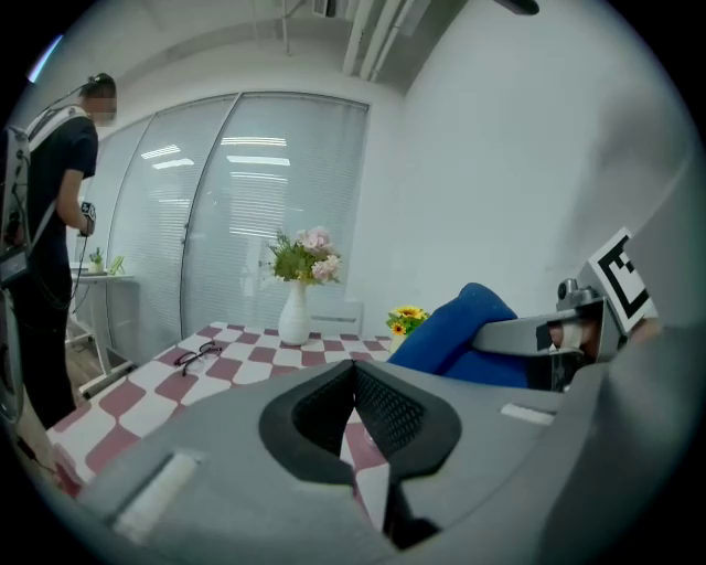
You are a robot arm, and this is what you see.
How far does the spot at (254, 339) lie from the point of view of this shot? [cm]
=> 45.4
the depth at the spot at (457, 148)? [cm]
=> 49.7
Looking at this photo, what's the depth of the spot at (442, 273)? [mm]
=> 567
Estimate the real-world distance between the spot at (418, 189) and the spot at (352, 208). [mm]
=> 410
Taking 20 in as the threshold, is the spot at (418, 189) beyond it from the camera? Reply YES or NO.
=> YES
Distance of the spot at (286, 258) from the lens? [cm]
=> 44.7
